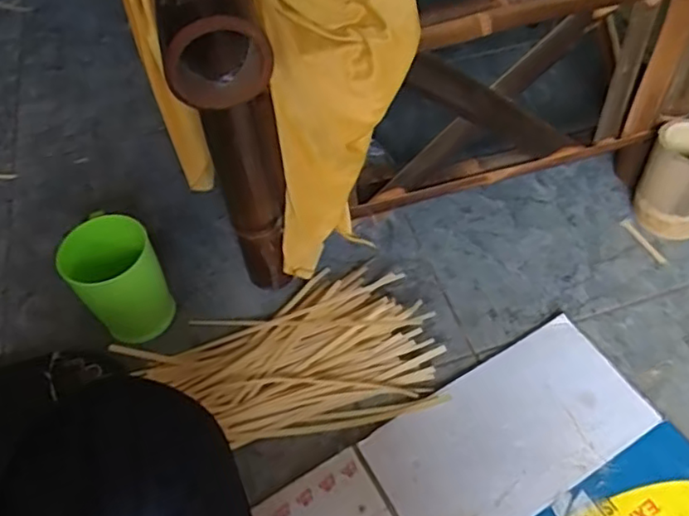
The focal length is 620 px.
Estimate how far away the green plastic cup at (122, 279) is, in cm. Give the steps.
Endpoints: (78, 225), (168, 327)
Real span ≈ 14.9 cm
Apparent span = √((168 - 78)² + (327 - 225)²) = 136 px
Depth = focal length × real span / apparent span = 620 × 14.9 / 136 = 67.9 cm
